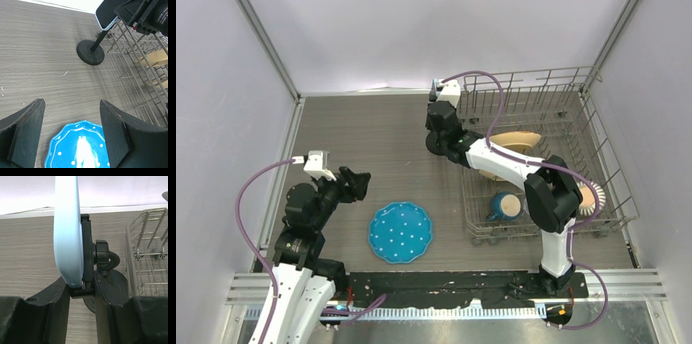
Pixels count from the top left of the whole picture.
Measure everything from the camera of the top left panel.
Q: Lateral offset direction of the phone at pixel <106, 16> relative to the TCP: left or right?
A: right
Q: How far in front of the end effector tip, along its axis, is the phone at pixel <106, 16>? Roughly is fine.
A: approximately 0.29 metres
